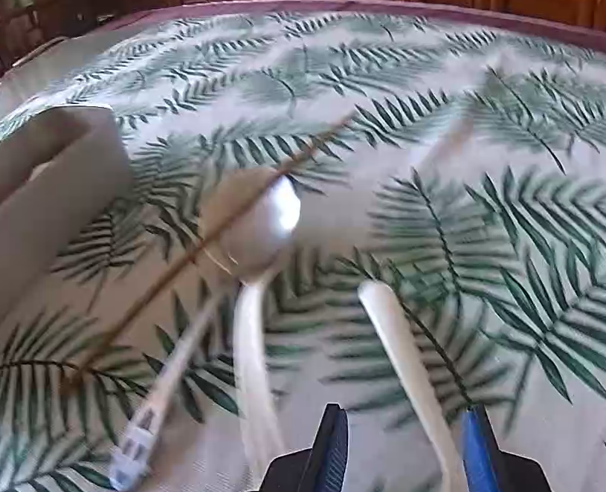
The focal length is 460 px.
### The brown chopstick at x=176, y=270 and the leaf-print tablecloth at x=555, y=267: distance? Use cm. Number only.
19.1

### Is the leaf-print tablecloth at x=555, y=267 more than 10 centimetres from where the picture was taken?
Yep.

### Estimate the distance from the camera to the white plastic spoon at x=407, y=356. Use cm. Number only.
16.5

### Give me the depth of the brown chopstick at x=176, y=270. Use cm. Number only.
23.6

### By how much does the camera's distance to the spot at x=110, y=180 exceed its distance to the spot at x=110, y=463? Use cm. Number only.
13.2

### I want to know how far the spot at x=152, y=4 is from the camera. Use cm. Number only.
159.0

